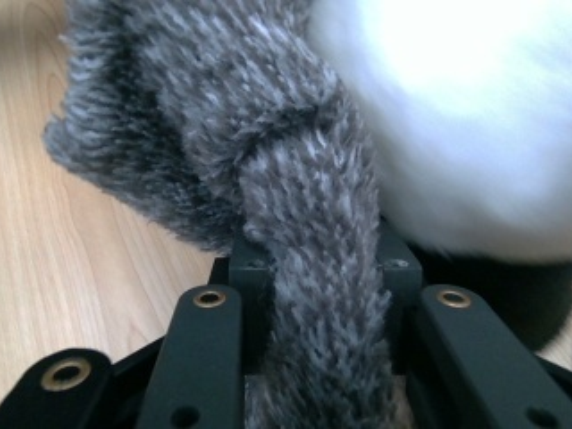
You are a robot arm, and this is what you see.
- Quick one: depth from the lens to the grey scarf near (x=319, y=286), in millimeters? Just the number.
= 75
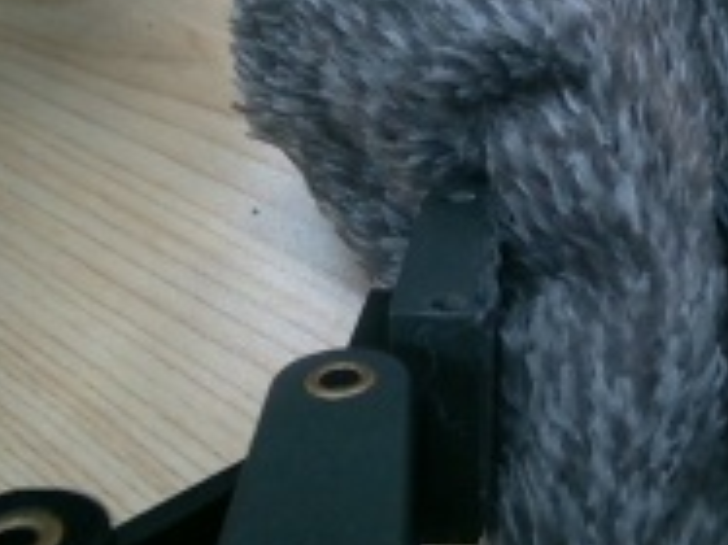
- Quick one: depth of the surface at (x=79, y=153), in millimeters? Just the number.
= 176
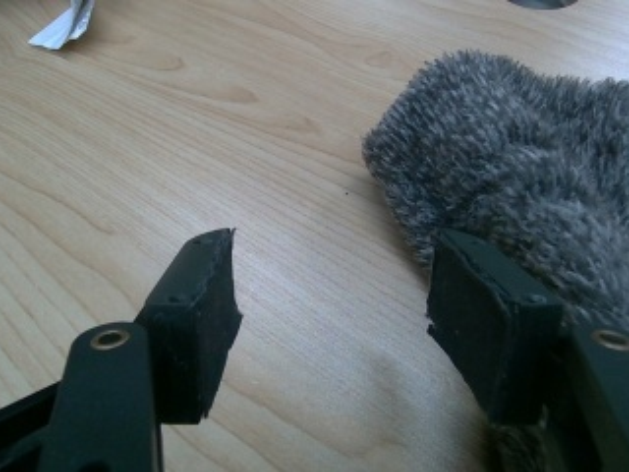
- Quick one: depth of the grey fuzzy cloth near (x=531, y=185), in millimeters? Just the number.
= 125
